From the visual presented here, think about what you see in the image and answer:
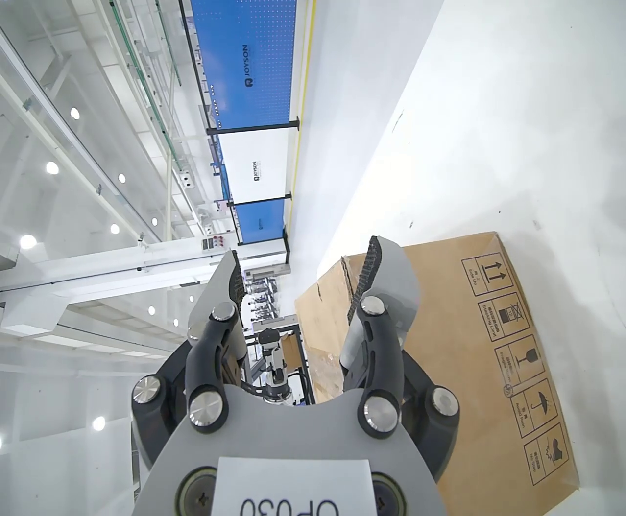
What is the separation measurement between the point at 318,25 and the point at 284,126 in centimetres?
116.2

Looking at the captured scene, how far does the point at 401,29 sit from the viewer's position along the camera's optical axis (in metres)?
1.060

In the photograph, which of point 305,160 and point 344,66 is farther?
point 305,160

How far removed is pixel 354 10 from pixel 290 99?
1456mm

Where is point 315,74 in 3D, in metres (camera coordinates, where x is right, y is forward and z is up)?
(0.010, 2.285, 1.866)

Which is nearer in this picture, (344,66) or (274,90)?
(344,66)

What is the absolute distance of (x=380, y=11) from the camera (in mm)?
1165

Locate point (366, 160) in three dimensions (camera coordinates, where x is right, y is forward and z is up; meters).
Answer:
(0.354, 1.651, 0.683)

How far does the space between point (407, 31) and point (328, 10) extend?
4.010ft

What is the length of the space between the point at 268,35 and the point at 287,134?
1144mm

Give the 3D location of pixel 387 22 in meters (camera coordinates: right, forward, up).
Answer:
(0.392, 1.145, 1.239)

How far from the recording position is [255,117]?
2.782m

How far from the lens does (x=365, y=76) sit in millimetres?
1448

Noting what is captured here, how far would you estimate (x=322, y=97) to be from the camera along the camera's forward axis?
7.325ft

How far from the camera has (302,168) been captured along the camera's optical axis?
3.430 metres

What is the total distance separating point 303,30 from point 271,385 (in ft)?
9.753

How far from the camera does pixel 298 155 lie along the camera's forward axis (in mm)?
3535

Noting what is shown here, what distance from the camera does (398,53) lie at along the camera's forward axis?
112.4 cm

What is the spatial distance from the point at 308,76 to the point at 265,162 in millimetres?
1320

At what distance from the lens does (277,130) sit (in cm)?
303.3
